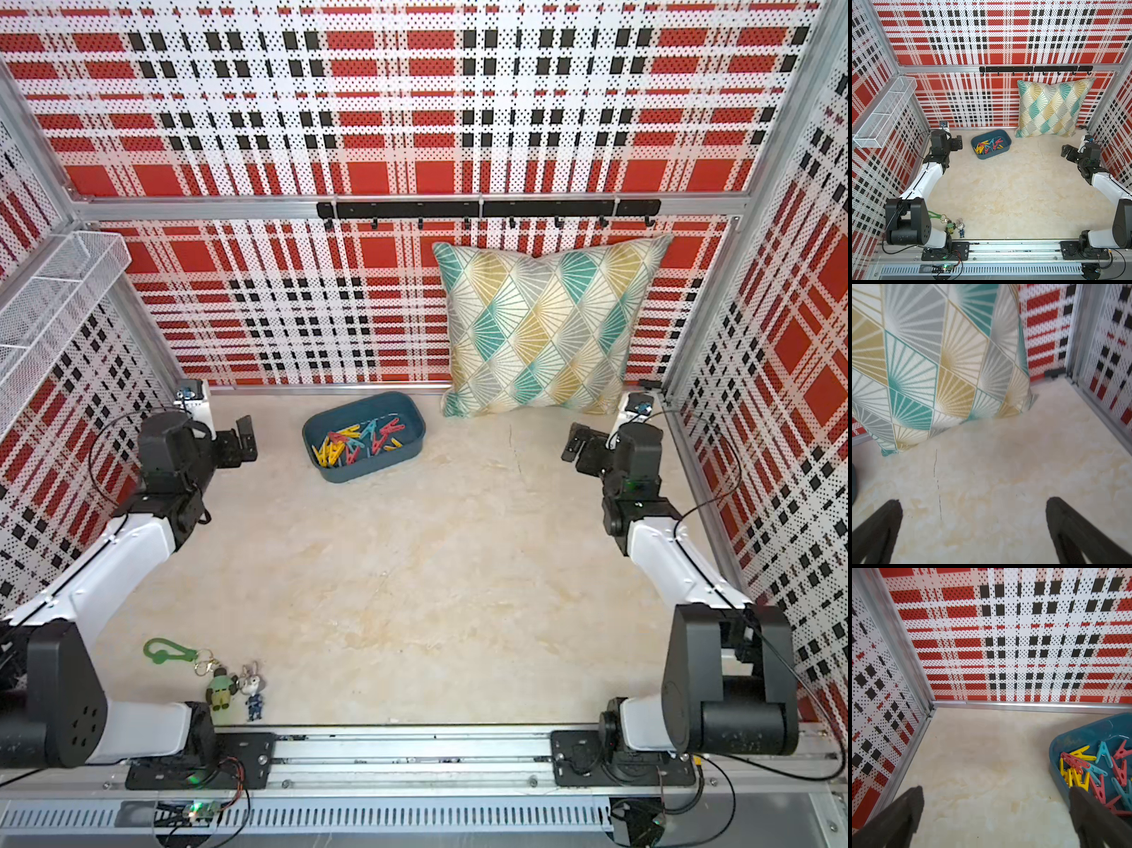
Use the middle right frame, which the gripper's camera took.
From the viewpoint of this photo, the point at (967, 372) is 24.3 cm away.
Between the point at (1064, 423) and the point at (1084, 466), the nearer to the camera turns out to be the point at (1084, 466).
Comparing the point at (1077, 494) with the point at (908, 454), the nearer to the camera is the point at (1077, 494).
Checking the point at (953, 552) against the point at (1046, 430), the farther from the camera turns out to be the point at (1046, 430).
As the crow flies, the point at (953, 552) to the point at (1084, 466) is 25.9 cm.
